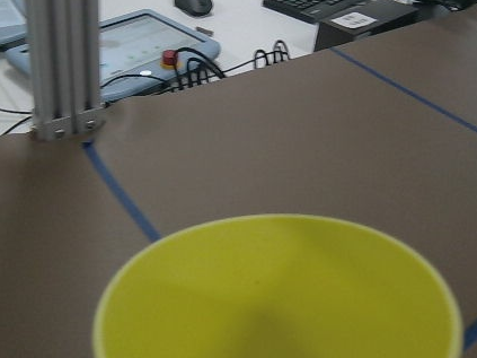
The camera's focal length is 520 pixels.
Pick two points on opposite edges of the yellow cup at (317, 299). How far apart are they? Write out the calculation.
Physical size: about 7.7 cm
Edges: (102, 299), (453, 299)
Size in the image = 453 - 102 = 351 px
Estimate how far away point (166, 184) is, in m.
0.489
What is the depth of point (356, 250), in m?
0.134
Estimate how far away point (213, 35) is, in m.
1.008
